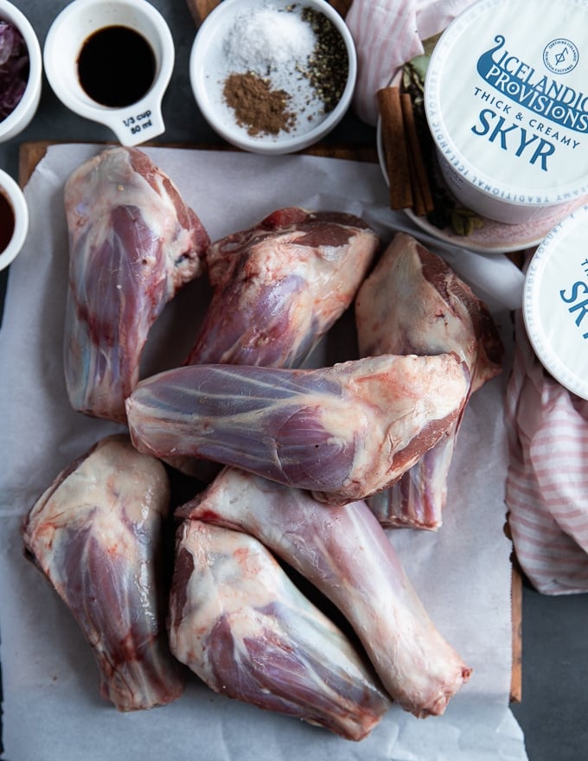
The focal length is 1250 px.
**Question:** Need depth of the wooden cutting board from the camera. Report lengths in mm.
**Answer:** 738 mm.

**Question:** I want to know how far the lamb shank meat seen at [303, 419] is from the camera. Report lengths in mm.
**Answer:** 643 mm.

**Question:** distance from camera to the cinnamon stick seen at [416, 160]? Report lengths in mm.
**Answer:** 702 mm.

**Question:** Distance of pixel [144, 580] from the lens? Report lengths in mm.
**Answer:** 685 mm.

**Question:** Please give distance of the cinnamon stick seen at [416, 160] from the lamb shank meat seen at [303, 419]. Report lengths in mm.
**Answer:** 168 mm.

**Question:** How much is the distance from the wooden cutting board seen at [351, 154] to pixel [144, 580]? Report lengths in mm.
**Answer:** 275 mm.

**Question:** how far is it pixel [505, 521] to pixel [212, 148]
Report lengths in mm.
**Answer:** 278 mm.

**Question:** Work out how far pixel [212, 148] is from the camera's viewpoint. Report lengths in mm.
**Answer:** 740 mm.

